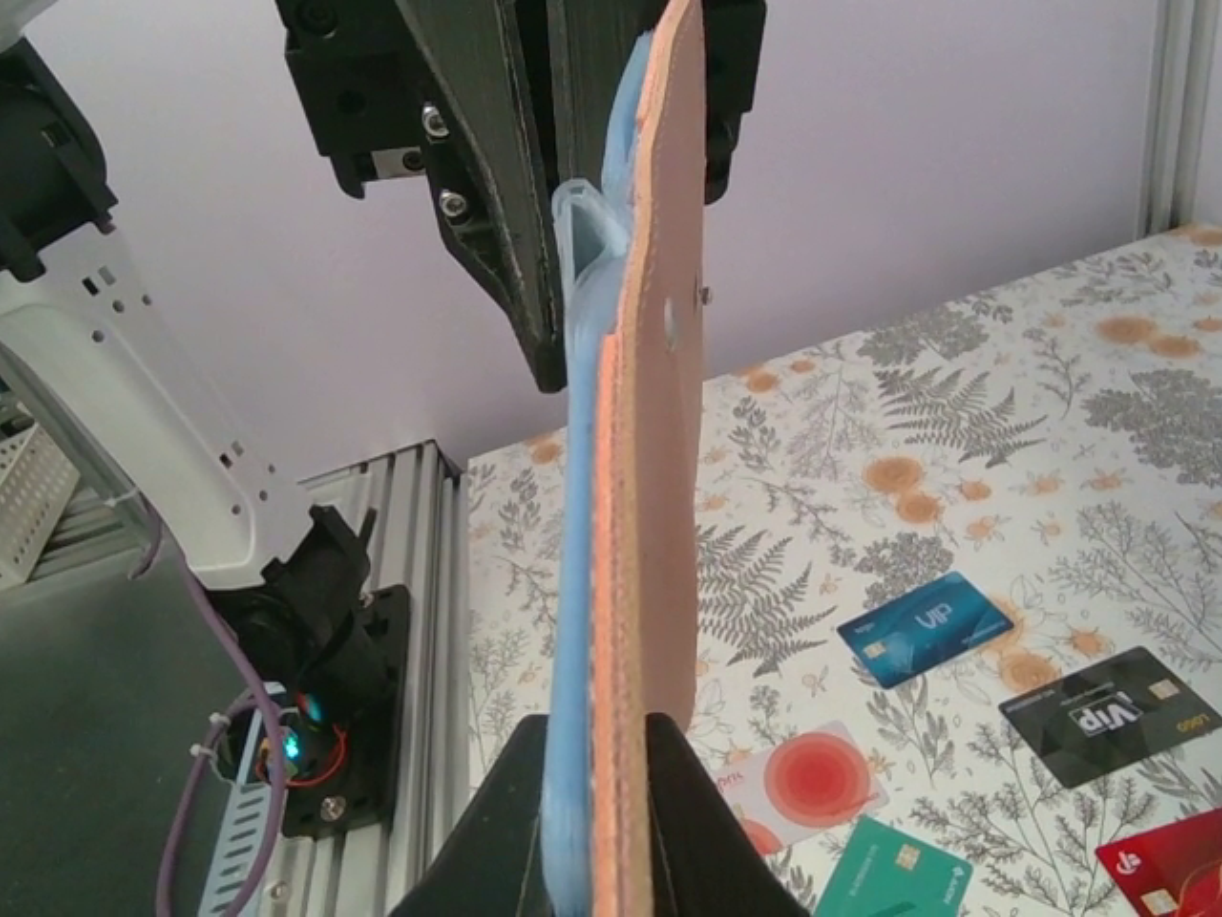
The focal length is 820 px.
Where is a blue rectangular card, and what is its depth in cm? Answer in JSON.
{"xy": [934, 621], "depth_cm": 48.3}
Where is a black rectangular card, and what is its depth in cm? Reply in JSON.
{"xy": [1119, 711], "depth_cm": 40.9}
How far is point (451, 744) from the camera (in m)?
0.519
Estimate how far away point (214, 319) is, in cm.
72.6
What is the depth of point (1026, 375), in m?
0.636
